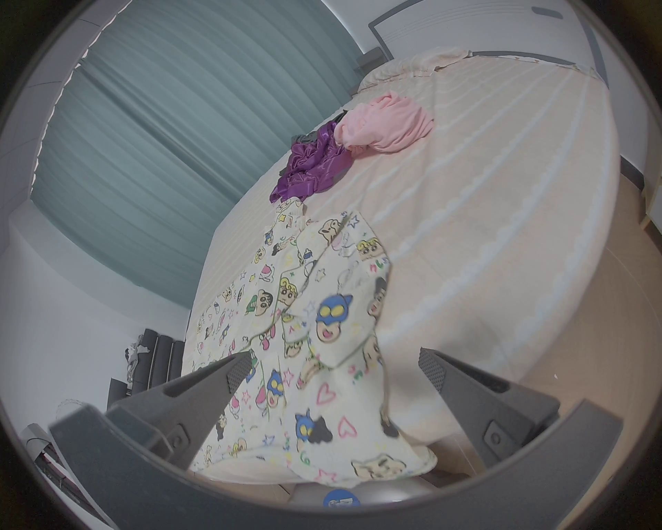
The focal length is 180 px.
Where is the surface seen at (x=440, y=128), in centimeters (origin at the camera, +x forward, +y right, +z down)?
(27.0, 22.1, -27.5)

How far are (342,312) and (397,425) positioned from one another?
4.78 inches

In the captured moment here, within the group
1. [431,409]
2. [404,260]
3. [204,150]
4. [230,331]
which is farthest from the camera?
[204,150]

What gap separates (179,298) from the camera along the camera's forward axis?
1788 mm

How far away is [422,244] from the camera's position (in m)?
0.197

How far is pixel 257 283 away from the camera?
0.376 metres

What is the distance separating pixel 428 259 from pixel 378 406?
15.6 centimetres

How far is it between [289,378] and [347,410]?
0.095m

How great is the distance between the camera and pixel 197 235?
149.8 centimetres

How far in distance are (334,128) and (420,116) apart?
0.251m

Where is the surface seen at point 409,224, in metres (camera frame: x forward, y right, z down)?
(0.222, 0.105, -0.054)

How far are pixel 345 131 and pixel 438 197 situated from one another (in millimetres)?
300

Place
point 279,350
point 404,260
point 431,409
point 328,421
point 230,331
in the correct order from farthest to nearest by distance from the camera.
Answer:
point 230,331 → point 279,350 → point 404,260 → point 328,421 → point 431,409

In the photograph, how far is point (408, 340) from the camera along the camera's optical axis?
156 mm

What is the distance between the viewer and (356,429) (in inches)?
4.89

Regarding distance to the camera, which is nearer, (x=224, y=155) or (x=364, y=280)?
(x=364, y=280)

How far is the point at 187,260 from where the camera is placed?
1599 mm

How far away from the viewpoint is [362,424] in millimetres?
125

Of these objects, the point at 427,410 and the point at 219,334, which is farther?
the point at 219,334

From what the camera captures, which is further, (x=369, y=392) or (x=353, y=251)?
(x=353, y=251)

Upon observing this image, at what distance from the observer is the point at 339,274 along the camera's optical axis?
9.78 inches

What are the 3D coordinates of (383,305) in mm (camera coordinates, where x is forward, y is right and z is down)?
(189, 58, 44)

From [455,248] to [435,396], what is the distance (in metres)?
0.149
